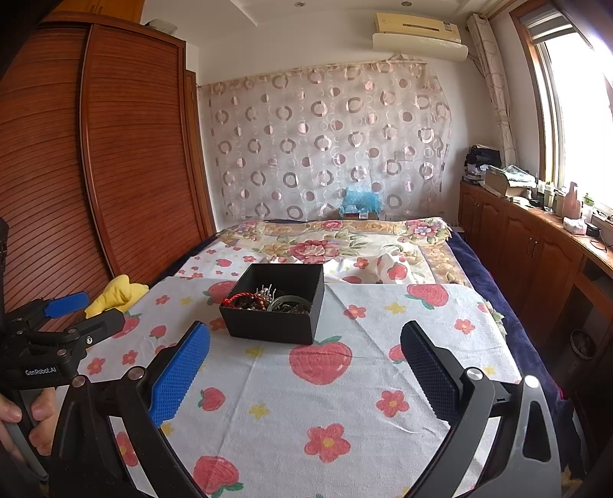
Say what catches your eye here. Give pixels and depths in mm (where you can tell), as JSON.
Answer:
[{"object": "black open box", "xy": [267, 327], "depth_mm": 297}, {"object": "red bead bracelet", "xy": [242, 298]}, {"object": "yellow plush toy", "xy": [114, 293], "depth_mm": 530}, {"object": "strawberry-print cloth", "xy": [345, 402], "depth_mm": 217}, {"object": "greenish bangle", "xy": [287, 299]}, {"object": "wooden wardrobe", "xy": [114, 153], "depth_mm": 680}]

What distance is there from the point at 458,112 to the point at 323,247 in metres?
1.813

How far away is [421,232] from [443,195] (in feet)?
3.162

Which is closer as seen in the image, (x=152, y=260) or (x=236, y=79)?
(x=152, y=260)

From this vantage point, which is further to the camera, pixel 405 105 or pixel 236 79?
pixel 236 79

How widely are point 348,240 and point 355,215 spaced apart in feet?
2.522

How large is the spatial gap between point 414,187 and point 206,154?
80.02 inches

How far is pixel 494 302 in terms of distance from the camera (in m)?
0.662

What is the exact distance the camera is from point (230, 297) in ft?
1.082

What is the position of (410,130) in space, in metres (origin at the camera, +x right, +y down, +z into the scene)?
(0.906, -1.100, 1.675)

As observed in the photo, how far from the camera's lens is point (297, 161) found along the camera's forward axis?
6.594ft

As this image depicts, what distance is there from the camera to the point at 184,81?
39.33 inches

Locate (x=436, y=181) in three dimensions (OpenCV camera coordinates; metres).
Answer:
(1.178, -0.694, 1.812)

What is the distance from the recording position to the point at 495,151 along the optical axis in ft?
4.471

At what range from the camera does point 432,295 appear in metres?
0.359

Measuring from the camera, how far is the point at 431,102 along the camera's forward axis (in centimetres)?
150.5

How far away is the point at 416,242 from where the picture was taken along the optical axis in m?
1.175

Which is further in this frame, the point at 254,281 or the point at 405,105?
the point at 405,105
